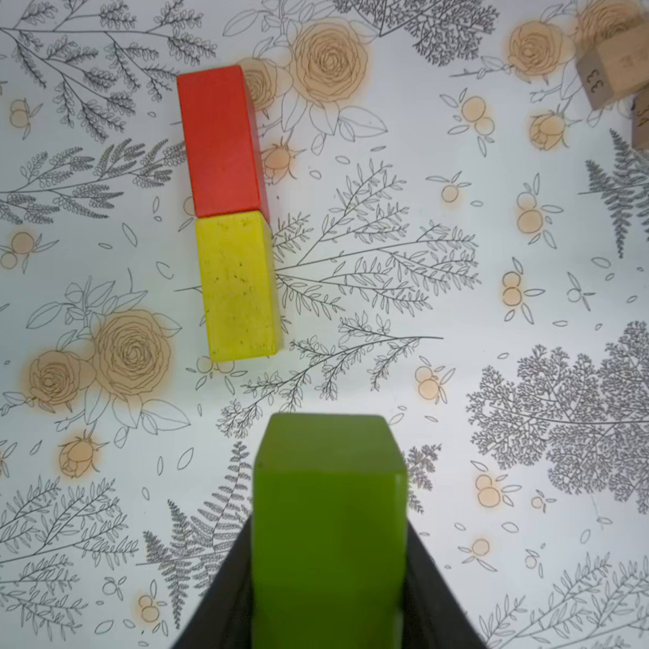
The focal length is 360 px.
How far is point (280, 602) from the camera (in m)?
0.070
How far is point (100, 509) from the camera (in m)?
0.188
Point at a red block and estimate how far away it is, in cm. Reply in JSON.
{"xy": [226, 174], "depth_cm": 15.9}
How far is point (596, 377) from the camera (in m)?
0.186
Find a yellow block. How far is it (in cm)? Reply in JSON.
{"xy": [234, 237], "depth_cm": 15.8}
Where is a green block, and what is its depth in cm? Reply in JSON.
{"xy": [328, 535], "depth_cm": 6.8}
